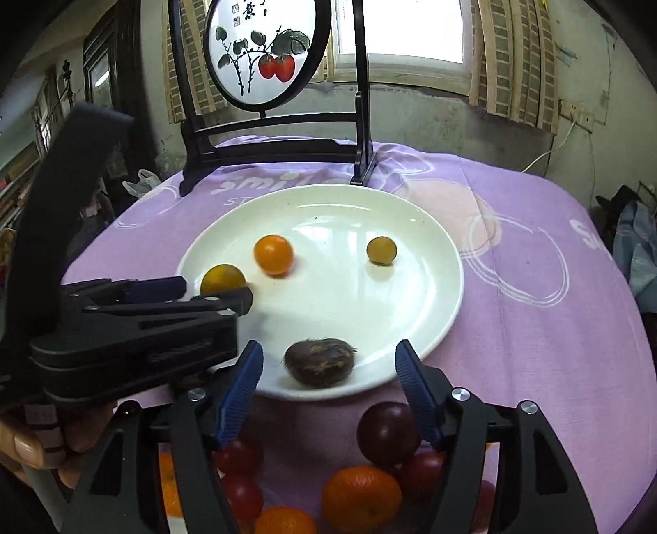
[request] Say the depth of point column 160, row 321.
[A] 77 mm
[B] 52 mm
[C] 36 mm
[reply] A
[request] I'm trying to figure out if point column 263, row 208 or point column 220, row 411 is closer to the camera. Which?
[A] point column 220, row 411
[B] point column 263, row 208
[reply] A
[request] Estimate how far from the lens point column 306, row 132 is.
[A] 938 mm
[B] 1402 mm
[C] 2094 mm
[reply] A
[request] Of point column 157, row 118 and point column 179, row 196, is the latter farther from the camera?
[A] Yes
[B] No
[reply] B
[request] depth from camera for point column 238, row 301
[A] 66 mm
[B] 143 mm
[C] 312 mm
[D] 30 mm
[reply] B
